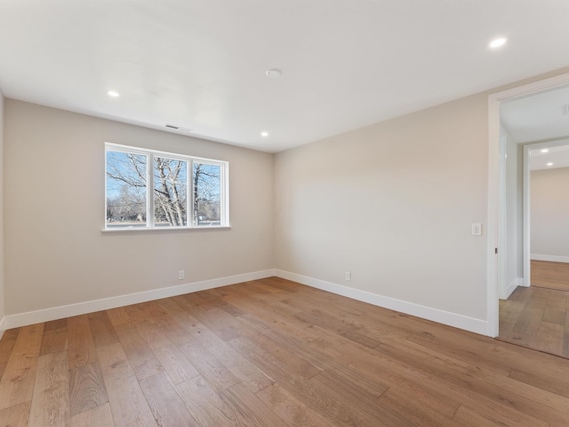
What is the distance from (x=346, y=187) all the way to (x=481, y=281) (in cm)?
212

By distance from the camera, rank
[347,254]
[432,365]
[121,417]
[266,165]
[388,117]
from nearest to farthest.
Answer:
[121,417]
[432,365]
[388,117]
[347,254]
[266,165]

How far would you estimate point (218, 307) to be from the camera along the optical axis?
12.0ft

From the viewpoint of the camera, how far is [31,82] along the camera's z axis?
269 centimetres

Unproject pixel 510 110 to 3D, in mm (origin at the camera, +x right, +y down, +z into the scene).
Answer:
(2765, -1258, 2989)

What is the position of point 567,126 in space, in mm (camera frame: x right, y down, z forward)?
(4132, -1269, 3525)

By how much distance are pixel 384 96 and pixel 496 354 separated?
2.78m

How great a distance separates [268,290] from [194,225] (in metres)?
1.71

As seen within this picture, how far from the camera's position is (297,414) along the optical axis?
1.65m

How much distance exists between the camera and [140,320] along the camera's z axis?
3.23 meters

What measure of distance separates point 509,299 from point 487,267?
180cm

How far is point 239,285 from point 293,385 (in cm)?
294

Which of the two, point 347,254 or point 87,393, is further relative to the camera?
point 347,254

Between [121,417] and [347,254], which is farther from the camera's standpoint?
[347,254]

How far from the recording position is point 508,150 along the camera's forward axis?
3.94 m

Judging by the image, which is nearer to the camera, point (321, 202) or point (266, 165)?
point (321, 202)

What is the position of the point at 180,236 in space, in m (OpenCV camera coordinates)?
(-1.69, 0.38, 4.29)

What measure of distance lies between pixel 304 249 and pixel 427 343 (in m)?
2.61

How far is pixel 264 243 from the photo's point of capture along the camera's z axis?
5.36 metres

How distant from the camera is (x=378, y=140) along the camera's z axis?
3.61m

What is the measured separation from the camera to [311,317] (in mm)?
3225

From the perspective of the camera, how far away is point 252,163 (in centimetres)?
520

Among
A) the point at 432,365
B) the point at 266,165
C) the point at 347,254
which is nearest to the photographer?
the point at 432,365
